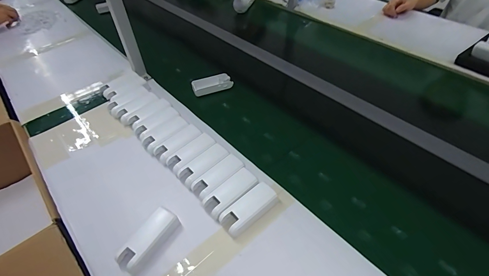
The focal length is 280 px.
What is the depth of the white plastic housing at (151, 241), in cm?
46.6
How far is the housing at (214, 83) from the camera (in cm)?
77.3
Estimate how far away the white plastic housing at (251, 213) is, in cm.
49.1
